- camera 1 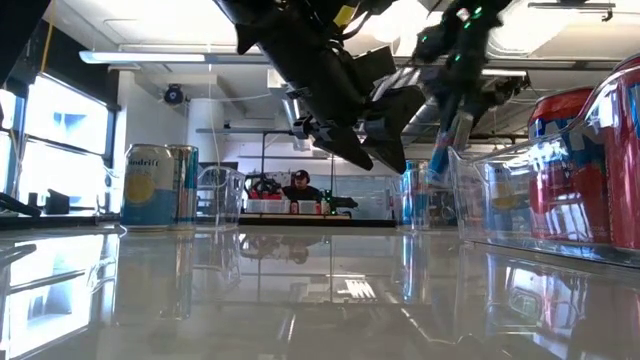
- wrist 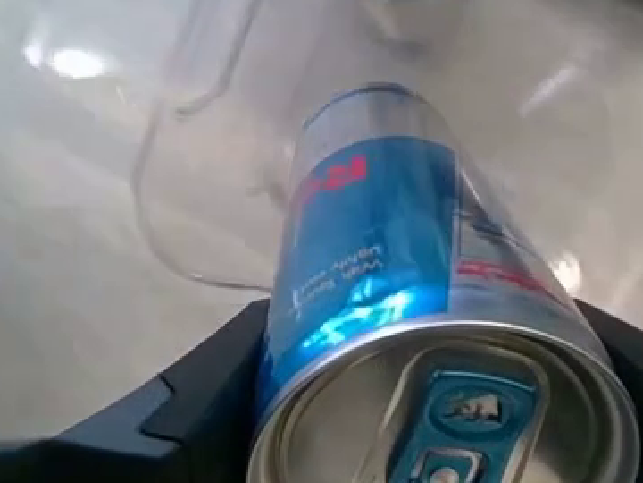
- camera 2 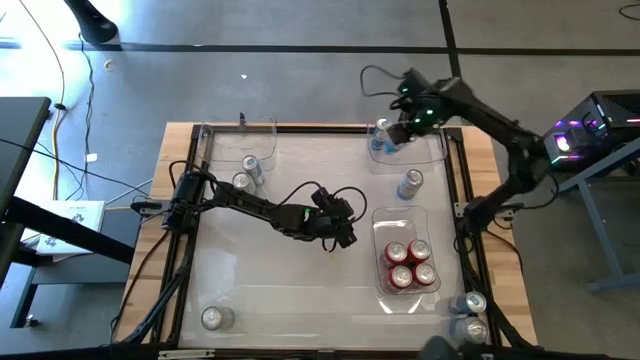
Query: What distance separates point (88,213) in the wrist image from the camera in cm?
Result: 31.9
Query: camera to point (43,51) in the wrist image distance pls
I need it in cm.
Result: 30.8
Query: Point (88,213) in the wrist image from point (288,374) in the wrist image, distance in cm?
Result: 27.6
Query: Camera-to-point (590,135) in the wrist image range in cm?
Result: 26.8
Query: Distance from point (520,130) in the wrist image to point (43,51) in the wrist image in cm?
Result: 24.6
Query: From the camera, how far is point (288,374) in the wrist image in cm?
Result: 7.2
